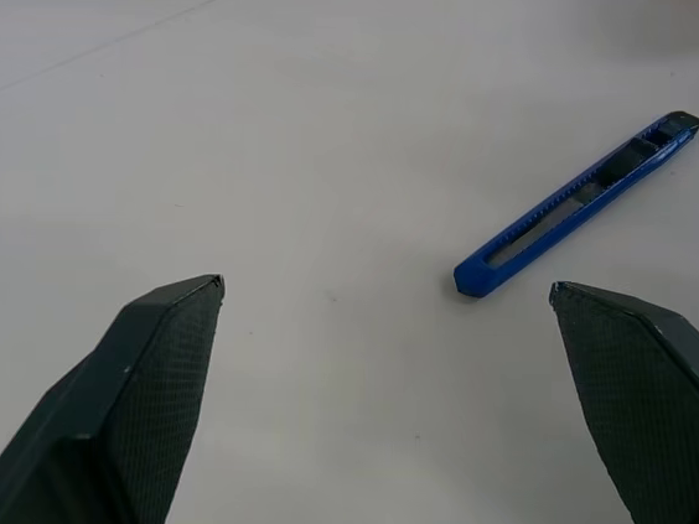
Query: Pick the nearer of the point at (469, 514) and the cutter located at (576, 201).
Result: The point at (469, 514).
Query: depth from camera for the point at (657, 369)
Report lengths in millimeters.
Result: 68 mm.
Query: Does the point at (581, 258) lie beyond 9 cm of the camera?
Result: Yes.
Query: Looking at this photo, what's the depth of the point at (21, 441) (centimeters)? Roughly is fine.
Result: 6 cm.
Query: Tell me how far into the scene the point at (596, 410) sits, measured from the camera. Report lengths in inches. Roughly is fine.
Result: 3 in.
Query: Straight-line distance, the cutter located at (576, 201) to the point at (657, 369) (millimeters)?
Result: 120 mm.
